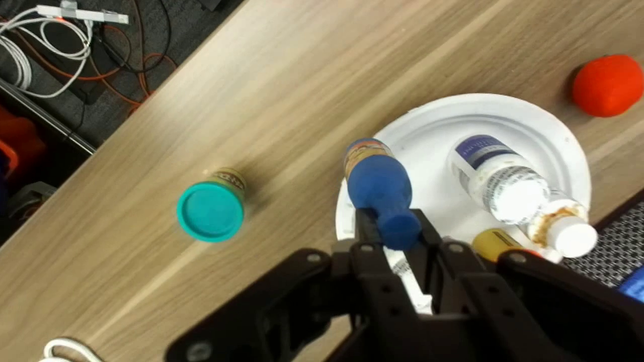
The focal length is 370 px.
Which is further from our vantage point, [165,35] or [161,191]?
[165,35]

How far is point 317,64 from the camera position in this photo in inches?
11.53

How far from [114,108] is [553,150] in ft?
4.793

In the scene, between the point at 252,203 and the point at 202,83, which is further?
the point at 252,203

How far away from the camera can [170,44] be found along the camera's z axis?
1.285m

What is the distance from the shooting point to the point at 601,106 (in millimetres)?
271

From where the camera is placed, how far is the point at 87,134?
1.407 m

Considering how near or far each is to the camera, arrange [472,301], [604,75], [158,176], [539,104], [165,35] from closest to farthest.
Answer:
[472,301] → [604,75] → [539,104] → [158,176] → [165,35]

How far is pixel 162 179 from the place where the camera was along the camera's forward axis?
0.331 m

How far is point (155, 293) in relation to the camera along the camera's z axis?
1.243 ft

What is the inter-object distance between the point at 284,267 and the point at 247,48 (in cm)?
22.3

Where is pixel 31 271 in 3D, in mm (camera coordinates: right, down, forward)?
(-292, 88, 369)

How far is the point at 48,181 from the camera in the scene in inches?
53.45

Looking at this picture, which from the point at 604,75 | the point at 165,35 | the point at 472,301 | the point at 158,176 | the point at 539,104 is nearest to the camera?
the point at 472,301

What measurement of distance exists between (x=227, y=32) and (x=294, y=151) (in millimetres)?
107

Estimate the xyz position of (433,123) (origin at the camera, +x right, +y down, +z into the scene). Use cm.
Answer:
(8.8, -4.8, 29.7)

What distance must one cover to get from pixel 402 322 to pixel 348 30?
24.9 centimetres

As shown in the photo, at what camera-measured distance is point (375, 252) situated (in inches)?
4.93

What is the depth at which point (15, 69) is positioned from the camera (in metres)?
1.313

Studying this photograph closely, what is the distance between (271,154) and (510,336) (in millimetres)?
264

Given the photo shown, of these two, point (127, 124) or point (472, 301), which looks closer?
point (472, 301)

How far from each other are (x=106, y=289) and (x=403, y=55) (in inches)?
14.33

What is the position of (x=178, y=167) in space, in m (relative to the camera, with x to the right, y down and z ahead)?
(-0.129, -0.014, 0.327)
